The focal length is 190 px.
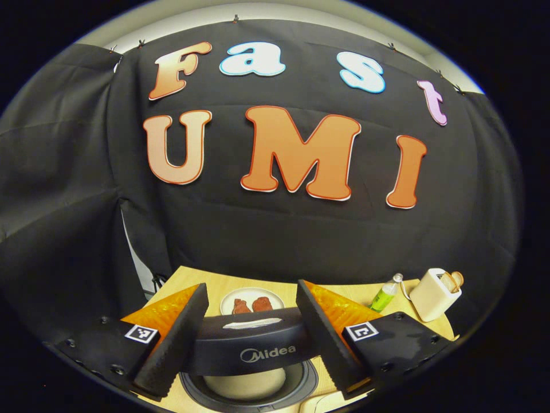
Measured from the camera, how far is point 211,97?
0.51 metres

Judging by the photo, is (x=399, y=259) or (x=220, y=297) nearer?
(x=220, y=297)

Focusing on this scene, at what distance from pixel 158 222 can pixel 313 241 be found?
28.80 inches

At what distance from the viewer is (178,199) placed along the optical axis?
0.66 metres

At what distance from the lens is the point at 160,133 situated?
0.56m

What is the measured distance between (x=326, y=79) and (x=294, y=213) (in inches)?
21.82

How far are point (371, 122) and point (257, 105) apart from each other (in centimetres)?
39.2

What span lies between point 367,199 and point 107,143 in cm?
114.7

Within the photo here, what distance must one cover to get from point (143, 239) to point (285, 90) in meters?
1.03

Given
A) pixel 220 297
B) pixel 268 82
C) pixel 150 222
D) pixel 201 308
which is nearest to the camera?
pixel 201 308

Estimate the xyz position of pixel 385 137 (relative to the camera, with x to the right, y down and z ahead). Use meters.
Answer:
(0.401, -0.267, 0.519)

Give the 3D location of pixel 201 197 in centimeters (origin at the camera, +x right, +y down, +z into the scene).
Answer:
(-27.3, -4.1, 64.1)

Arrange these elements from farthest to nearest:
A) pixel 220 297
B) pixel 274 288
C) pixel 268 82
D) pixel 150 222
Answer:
pixel 150 222
pixel 274 288
pixel 220 297
pixel 268 82

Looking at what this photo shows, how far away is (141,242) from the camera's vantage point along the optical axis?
783mm

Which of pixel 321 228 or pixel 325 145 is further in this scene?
pixel 321 228

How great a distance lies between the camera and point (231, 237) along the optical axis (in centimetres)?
68.2

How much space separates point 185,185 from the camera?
0.64m

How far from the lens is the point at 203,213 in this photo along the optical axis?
66.1 centimetres

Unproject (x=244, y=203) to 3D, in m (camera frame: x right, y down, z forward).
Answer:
(-0.104, -0.010, 0.630)

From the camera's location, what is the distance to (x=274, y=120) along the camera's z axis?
0.52 m

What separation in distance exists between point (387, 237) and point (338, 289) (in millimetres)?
304

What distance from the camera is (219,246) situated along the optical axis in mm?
704
